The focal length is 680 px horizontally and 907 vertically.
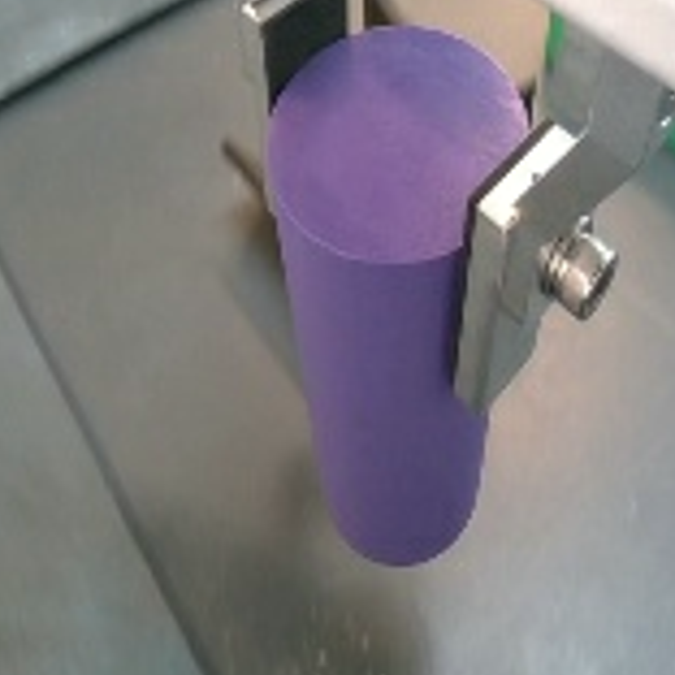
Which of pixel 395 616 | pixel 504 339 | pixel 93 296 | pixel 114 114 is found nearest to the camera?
pixel 504 339

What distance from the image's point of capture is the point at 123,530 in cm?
28.1

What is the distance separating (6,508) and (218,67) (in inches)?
11.25

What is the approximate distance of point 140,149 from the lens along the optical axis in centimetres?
43.1

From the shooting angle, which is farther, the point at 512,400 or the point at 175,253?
the point at 175,253

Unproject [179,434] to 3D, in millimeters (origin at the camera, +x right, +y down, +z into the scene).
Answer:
(-74, 35, 320)

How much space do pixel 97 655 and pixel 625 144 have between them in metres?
0.211

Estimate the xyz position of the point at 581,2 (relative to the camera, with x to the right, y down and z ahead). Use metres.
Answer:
(0.027, -0.028, 0.076)

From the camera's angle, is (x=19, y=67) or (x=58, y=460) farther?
(x=19, y=67)

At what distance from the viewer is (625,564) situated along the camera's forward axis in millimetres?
268

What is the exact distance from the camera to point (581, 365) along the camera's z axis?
31.9 cm

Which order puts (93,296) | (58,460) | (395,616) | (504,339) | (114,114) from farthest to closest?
(114,114) > (93,296) > (58,460) > (395,616) > (504,339)

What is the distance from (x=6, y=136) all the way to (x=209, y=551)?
28.2cm

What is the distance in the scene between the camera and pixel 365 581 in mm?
275

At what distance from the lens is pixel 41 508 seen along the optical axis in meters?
0.264

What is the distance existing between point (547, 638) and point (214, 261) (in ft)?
0.740

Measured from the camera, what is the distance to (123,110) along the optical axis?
1.485 feet

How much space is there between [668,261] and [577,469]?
11.3cm

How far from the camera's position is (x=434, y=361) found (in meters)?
0.133

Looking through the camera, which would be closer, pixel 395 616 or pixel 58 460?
pixel 395 616

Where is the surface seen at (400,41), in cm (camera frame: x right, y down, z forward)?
(1.3, -4.4, 13.7)

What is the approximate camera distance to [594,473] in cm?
29.0

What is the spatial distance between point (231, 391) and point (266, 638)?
0.098 metres
